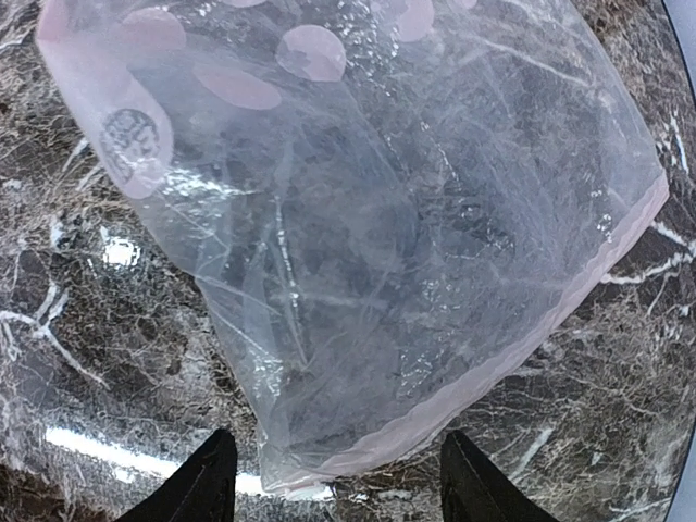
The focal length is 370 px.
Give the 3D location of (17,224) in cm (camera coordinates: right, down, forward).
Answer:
(-16.6, -1.9, 14.3)

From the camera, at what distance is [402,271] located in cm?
15.1

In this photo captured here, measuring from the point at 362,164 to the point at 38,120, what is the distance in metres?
0.177

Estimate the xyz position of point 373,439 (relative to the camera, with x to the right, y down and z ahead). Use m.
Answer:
(0.015, 0.076, 0.146)

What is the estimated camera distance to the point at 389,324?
0.491 feet

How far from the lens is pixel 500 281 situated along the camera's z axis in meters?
0.153

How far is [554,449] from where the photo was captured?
0.150m

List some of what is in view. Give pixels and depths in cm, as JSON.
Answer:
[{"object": "zipper", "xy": [594, 276], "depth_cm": 15.6}]

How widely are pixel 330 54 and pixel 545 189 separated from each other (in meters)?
0.120

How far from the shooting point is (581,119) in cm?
16.1

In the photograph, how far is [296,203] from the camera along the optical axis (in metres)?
0.151

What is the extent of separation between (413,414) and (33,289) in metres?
0.191

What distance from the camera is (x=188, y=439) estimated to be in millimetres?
142

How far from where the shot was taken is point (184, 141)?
149 millimetres

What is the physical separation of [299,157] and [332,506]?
15.5 centimetres
